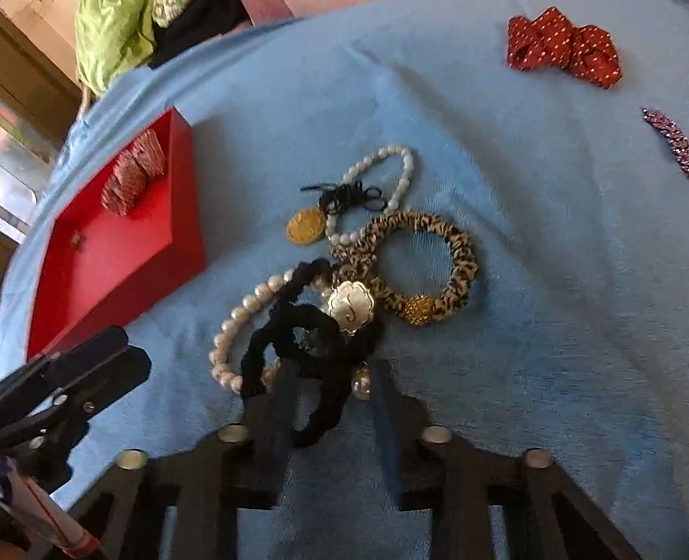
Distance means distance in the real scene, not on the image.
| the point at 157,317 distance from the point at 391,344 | 16.8 cm |
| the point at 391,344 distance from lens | 14.7 cm |
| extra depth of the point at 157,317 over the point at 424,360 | 7.6 cm |
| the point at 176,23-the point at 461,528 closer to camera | the point at 461,528 |
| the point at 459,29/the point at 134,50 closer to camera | the point at 459,29 |
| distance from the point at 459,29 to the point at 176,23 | 57.3 cm |
